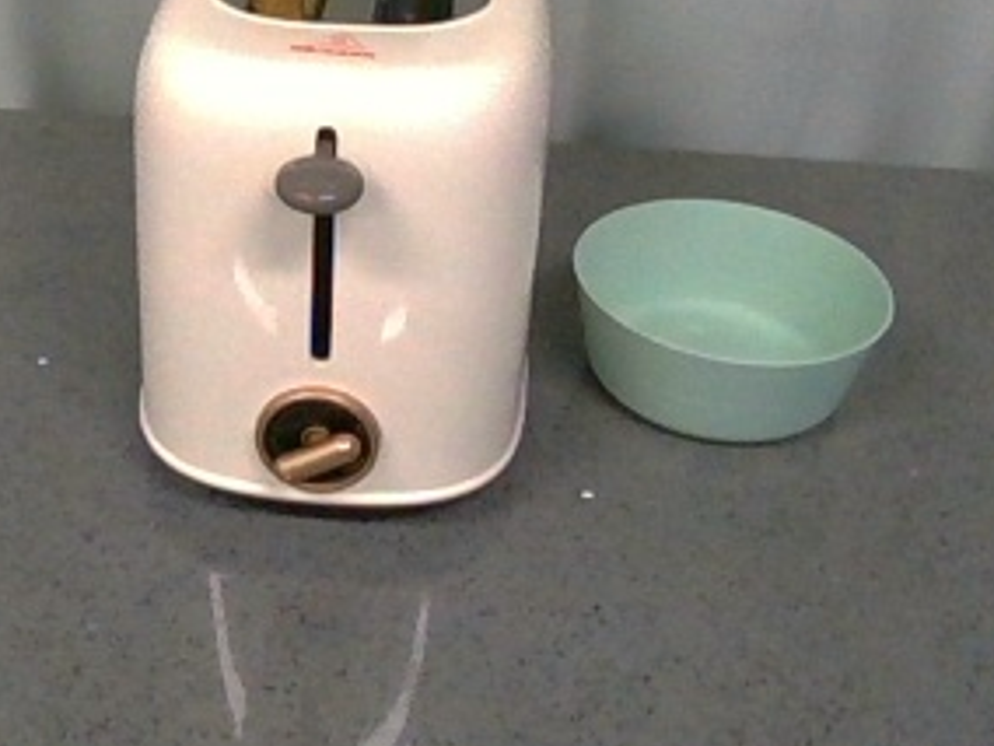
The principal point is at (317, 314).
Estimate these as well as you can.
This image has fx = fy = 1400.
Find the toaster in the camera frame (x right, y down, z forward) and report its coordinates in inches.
(0.2, -1.5, 15.0)

